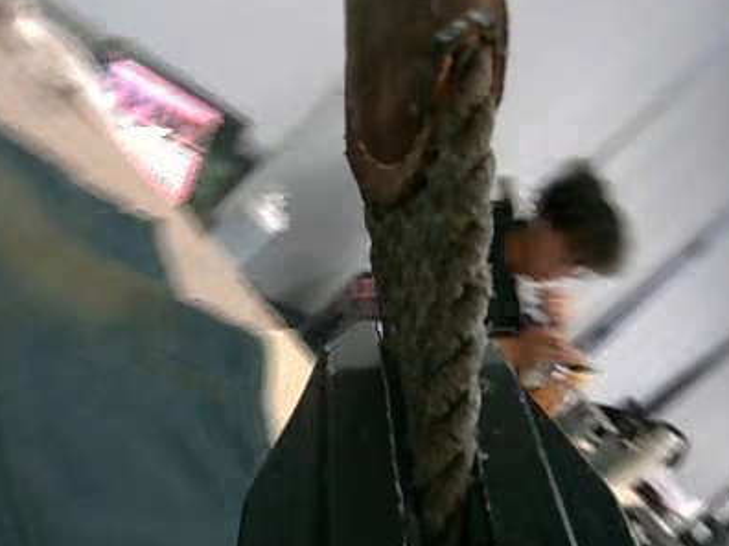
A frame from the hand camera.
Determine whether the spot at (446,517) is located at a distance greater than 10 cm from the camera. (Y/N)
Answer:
N
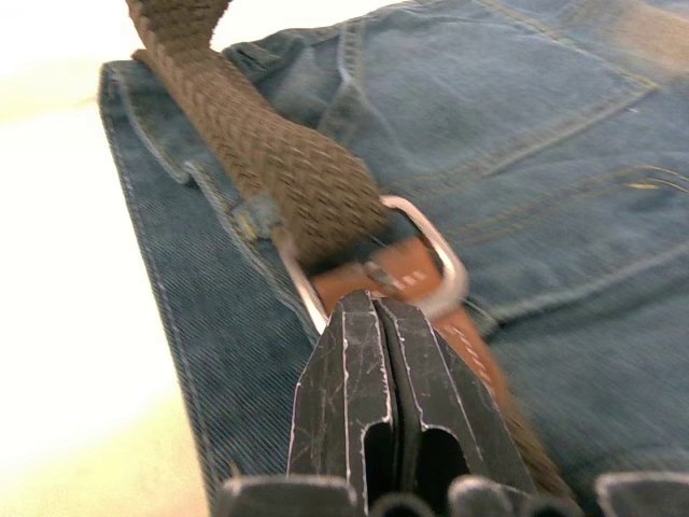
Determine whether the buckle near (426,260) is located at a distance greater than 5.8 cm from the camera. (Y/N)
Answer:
Y
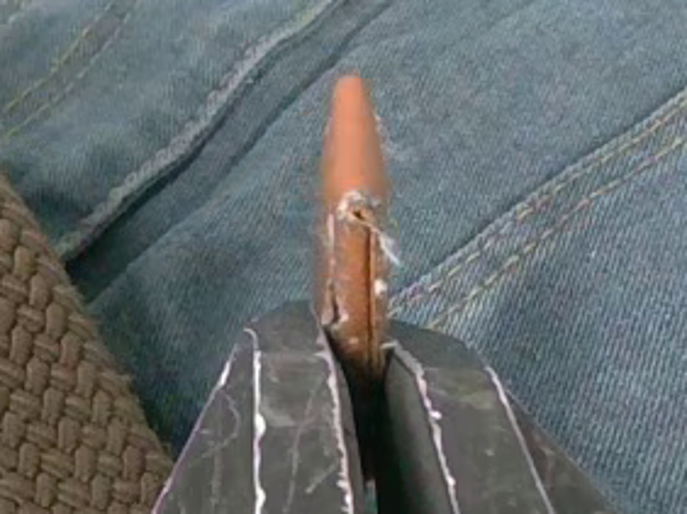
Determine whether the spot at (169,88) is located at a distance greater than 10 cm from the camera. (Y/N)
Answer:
Y
